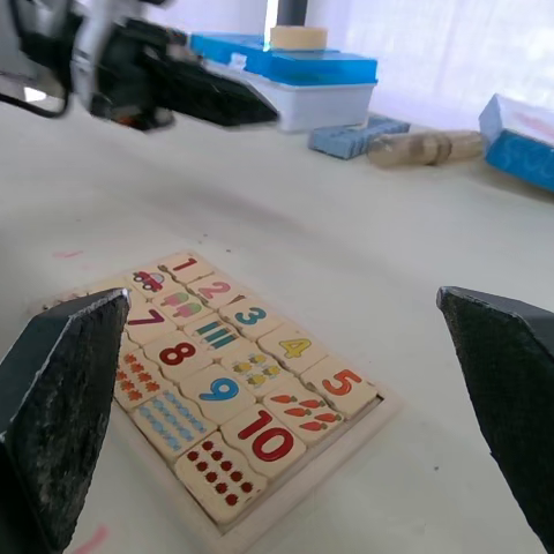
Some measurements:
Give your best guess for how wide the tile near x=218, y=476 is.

0.037 metres

